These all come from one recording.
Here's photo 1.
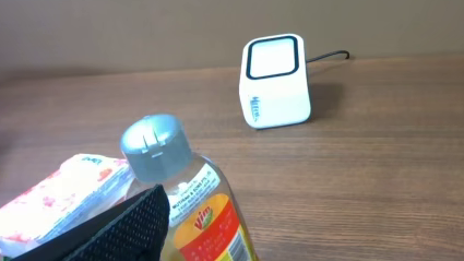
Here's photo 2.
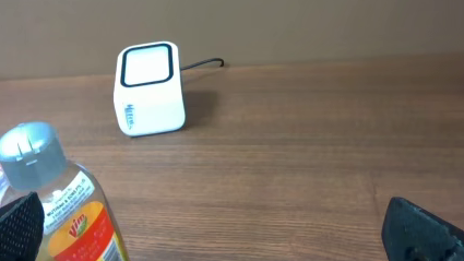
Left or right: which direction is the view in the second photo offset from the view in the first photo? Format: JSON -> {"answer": "right"}
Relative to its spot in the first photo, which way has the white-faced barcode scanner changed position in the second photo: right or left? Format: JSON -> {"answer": "left"}
